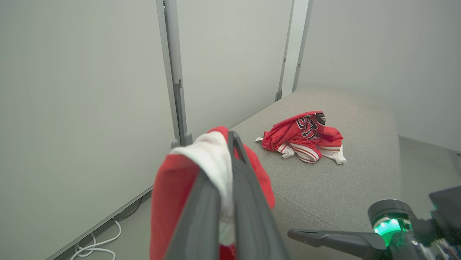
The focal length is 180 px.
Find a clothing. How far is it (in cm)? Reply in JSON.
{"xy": [300, 136], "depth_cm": 48.1}
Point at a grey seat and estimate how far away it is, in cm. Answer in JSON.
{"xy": [327, 191], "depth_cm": 40.3}
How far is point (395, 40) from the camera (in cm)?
103.2
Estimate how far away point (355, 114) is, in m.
0.781
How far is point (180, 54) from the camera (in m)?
0.684
